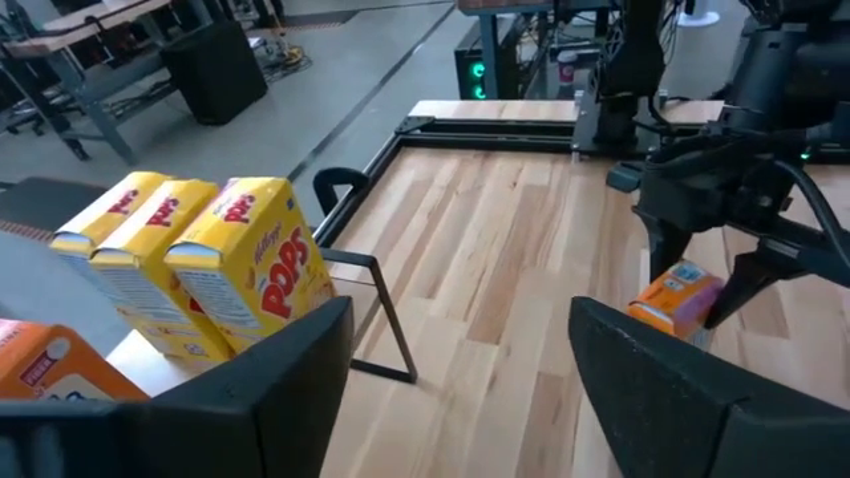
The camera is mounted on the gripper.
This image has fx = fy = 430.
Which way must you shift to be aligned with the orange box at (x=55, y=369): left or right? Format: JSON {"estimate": "left"}
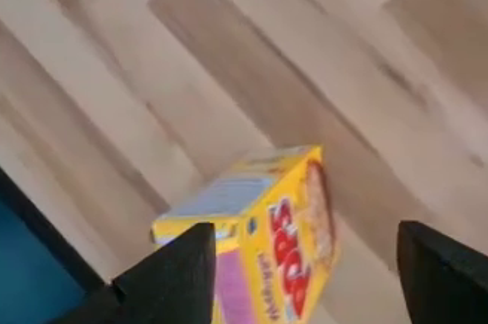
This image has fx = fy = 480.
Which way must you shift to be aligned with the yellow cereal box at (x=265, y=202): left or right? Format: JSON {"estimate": "left"}
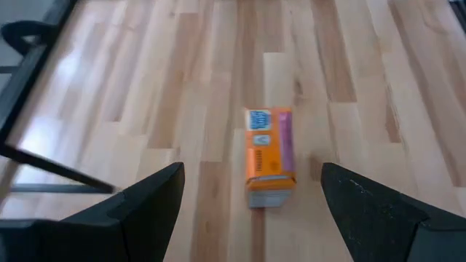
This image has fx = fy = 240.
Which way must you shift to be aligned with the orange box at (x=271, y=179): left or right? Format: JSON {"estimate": "right"}
